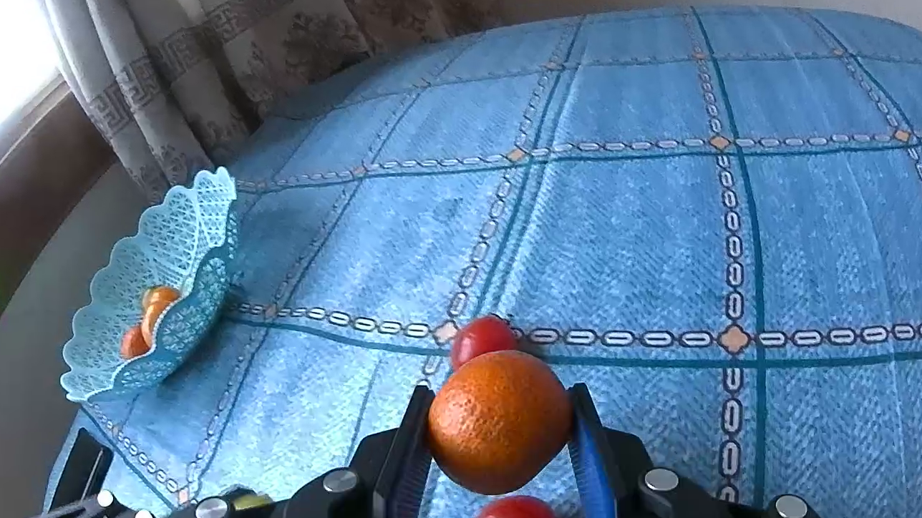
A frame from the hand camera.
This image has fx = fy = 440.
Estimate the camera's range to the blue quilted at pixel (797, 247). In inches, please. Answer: 6.6in.
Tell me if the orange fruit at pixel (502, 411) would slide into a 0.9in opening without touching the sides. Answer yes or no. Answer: No.
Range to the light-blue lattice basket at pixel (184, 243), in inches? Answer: 12.7in.
